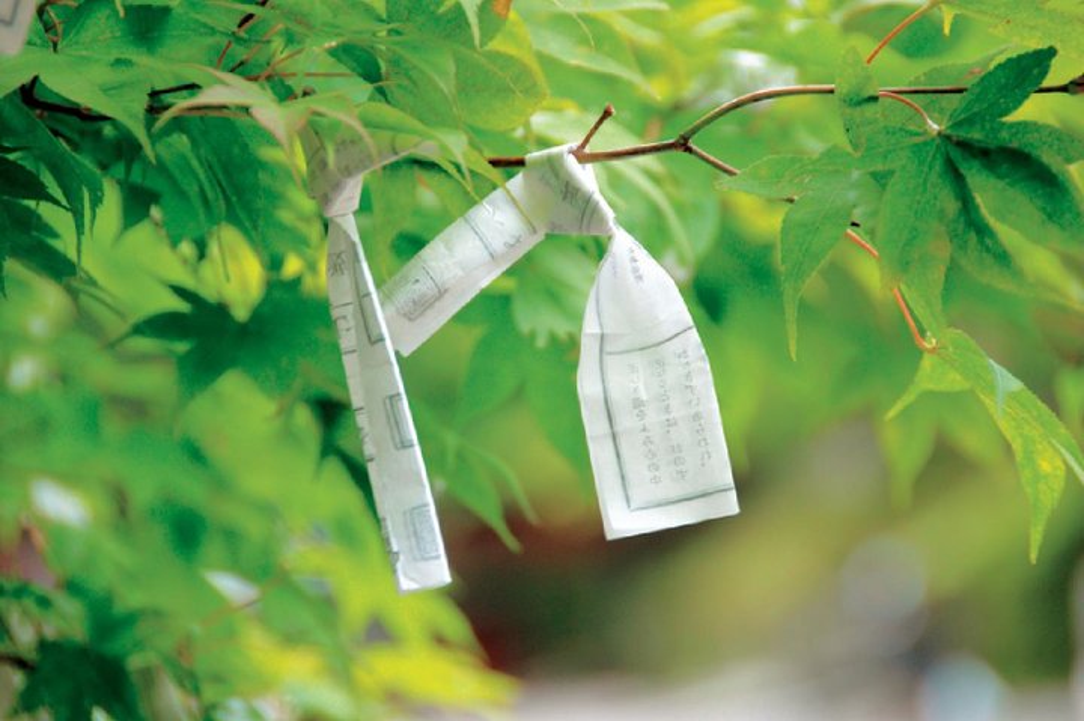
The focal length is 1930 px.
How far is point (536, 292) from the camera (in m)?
0.647
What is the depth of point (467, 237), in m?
0.490
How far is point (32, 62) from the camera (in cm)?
45.1
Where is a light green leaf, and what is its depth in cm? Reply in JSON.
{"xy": [809, 246], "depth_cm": 46.0}
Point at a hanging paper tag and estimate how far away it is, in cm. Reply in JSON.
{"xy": [374, 371], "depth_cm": 48.8}
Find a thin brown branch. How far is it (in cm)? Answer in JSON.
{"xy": [761, 98], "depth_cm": 48.4}
